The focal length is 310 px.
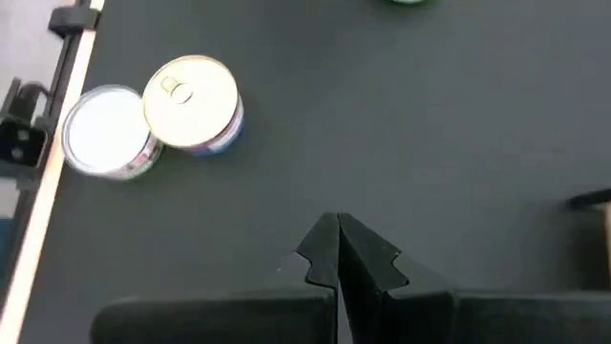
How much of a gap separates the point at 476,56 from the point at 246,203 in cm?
26.9

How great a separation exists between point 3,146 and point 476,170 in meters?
0.425

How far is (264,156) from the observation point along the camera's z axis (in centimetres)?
29.8

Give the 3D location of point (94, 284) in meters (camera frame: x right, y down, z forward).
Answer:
(-0.194, 0.101, 0.279)

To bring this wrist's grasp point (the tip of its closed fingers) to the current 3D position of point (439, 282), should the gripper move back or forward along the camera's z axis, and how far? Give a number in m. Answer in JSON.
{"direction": "back", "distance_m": 0.048}

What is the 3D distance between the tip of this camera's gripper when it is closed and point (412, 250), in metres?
0.187

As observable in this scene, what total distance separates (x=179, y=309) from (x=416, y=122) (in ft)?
0.970

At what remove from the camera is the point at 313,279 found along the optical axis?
62 millimetres

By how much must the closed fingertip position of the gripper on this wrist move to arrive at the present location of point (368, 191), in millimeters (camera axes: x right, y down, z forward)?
(45, -2, 175)

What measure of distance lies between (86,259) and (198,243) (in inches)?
4.21

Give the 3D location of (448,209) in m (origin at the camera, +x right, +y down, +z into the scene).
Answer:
(0.126, 0.032, 0.276)

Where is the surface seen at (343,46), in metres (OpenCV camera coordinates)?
(0.037, -0.132, 0.320)

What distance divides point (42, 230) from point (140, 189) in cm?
10.1

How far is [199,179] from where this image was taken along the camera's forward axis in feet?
0.973

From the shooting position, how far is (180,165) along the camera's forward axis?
0.987 ft

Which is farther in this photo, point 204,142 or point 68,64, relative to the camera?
point 68,64

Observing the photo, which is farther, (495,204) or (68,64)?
(68,64)

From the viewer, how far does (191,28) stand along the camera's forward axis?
0.337 metres

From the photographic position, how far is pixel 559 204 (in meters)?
0.271

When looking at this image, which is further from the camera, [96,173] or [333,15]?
[333,15]

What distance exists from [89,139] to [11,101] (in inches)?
3.31

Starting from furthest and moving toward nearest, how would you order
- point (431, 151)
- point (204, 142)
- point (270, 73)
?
point (270, 73) > point (431, 151) > point (204, 142)

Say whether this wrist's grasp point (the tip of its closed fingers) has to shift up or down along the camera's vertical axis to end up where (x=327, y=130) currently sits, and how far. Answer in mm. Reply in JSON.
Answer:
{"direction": "up", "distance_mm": 60}

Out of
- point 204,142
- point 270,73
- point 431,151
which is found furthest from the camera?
point 270,73

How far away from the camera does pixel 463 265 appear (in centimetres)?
26.5

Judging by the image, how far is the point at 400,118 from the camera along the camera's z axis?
0.979ft

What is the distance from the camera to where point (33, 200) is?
0.990 ft
